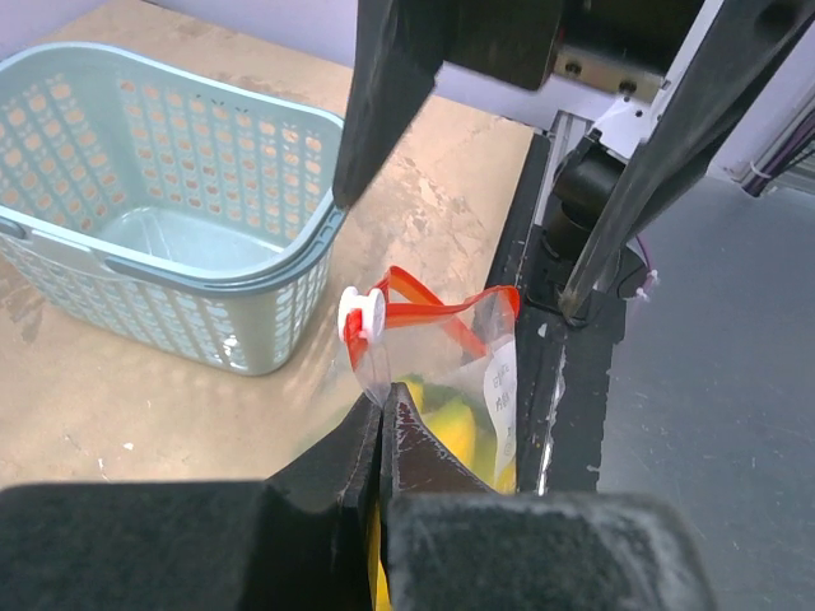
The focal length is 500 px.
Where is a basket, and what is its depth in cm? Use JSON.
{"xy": [168, 210], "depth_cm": 52.9}
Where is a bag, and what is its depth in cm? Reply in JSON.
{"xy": [451, 353], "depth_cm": 20.2}
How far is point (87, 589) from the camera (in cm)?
2.9
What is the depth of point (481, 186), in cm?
64.8
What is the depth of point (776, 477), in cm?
45.5
